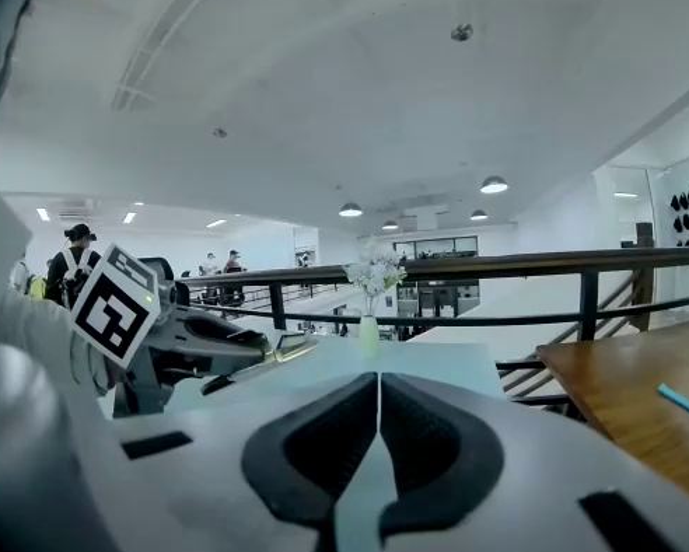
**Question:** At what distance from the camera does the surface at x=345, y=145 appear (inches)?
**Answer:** 126.0 in

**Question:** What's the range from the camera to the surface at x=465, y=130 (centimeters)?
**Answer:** 269.5 cm

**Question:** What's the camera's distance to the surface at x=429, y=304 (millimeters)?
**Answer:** 6911 mm

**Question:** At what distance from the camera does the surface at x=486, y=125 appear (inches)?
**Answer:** 97.2 in

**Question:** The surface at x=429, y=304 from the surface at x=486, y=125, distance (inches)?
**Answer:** 224.8 in

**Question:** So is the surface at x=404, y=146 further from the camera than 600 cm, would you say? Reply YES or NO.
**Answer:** NO

